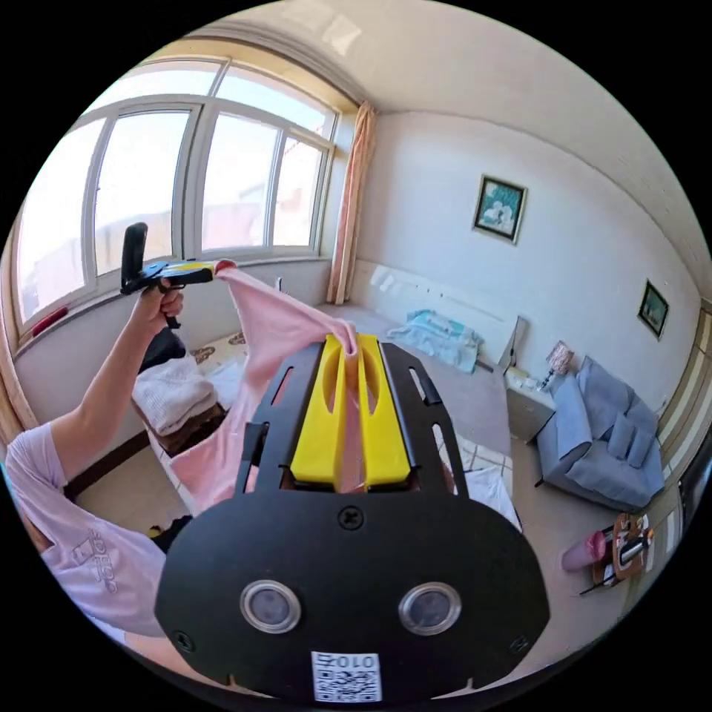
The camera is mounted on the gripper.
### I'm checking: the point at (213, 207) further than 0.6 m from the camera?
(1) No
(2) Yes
2

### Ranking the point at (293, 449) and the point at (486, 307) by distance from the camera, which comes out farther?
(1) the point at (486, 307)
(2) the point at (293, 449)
1

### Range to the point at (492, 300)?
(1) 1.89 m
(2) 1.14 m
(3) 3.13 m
1

